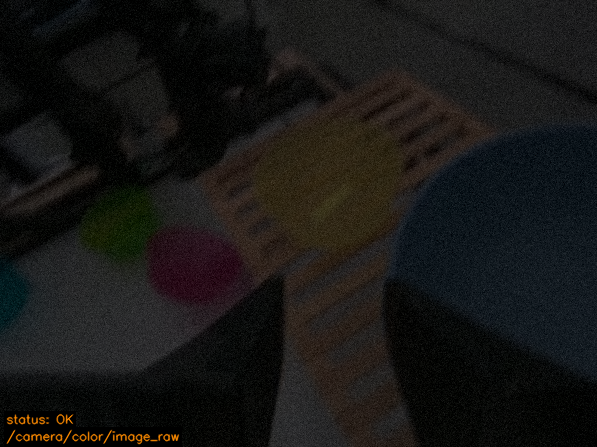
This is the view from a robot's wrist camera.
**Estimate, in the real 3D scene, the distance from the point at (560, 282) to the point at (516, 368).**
Best guess: 17 cm.

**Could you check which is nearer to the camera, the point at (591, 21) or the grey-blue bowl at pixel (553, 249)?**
It's the grey-blue bowl at pixel (553, 249).

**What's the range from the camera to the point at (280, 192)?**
35 cm.

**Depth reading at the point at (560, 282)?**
Looks like 20 cm.

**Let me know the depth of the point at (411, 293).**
Around 9 cm.

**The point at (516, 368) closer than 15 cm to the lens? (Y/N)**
Y.

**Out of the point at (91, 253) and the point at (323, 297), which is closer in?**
The point at (323, 297) is closer to the camera.

